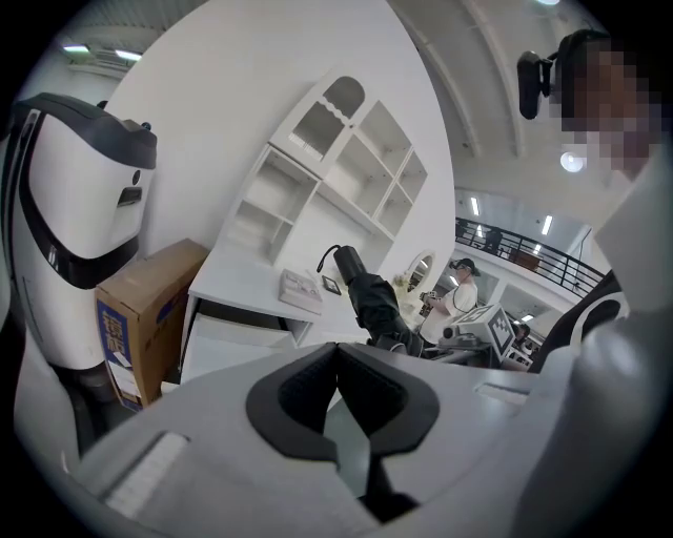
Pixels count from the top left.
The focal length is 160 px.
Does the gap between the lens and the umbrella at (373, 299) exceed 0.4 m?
No
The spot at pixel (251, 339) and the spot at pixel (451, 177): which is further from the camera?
The spot at pixel (451, 177)
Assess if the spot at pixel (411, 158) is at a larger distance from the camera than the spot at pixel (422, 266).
No
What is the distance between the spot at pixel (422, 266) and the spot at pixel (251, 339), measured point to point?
2.22 m
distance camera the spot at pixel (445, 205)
1.82 m
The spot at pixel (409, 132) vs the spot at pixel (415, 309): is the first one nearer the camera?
Yes
